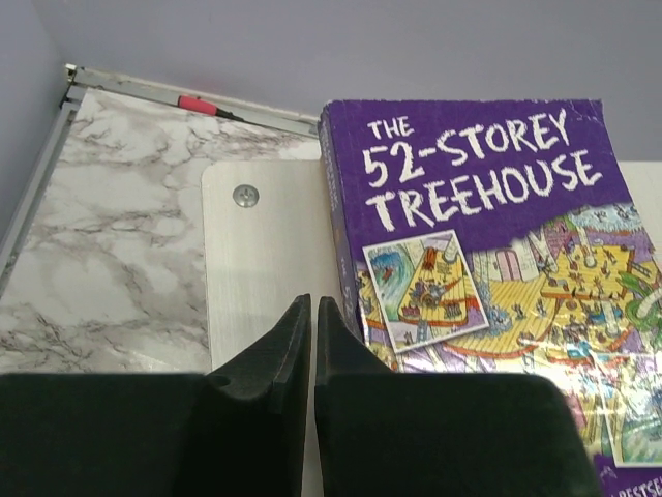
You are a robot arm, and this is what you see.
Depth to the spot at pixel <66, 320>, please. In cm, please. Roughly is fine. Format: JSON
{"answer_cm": 46}

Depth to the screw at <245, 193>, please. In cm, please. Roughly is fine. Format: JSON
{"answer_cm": 19}

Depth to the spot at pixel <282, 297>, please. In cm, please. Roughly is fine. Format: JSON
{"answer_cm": 18}

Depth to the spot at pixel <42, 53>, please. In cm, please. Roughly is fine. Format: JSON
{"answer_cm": 53}

